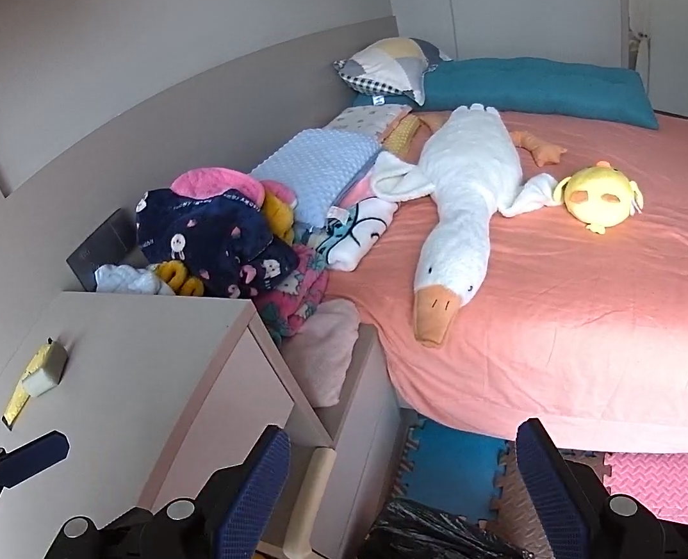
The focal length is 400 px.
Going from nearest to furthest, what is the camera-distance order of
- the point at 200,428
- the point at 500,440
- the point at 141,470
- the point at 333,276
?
the point at 141,470
the point at 200,428
the point at 333,276
the point at 500,440

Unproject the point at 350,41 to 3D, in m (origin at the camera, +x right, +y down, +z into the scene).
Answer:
(-0.014, -1.193, 1.713)

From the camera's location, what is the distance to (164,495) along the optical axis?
0.929 feet

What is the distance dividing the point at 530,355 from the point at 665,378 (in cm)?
30.4

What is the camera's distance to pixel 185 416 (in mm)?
323

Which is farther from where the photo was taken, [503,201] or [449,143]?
[449,143]

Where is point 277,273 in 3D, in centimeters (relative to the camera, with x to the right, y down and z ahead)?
(-11.9, -1.3, 69.5)

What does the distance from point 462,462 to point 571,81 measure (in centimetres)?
159.8

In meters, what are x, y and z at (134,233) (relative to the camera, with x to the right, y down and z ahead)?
(-0.466, -0.113, 0.782)

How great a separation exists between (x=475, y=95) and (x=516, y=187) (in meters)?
0.848

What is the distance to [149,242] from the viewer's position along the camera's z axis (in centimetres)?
71.6

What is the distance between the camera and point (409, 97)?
5.264ft

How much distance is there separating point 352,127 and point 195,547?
1.459 metres

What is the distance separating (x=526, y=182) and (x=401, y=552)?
0.957m

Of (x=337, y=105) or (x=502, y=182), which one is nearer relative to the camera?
(x=502, y=182)

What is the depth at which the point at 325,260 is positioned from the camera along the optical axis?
2.736 ft

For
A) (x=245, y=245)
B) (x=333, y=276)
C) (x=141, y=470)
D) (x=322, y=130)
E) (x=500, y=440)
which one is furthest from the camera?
(x=322, y=130)

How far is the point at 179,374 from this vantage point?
14.09 inches

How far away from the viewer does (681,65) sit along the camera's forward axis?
2289 millimetres

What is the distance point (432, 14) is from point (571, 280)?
2.397m

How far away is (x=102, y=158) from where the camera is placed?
685 mm

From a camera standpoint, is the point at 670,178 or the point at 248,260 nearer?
the point at 248,260

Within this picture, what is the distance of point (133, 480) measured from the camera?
0.274 m
